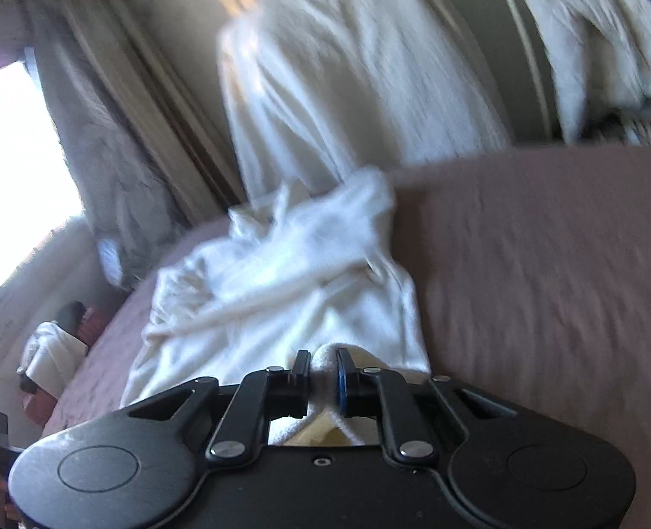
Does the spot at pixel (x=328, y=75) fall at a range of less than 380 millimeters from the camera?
No

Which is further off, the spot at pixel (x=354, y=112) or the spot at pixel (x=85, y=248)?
The spot at pixel (x=85, y=248)

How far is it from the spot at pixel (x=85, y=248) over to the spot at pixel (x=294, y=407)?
1178 millimeters

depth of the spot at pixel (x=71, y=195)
879 millimeters

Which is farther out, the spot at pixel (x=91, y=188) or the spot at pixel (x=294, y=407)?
The spot at pixel (x=91, y=188)

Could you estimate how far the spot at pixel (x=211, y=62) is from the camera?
995 millimeters

